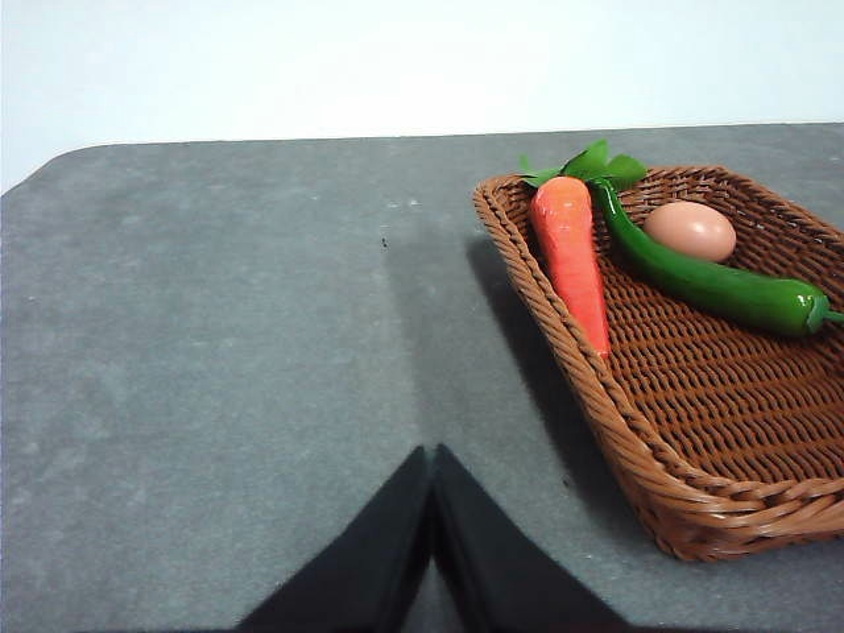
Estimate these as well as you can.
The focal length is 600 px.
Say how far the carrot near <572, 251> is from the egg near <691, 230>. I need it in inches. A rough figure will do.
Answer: 4 in
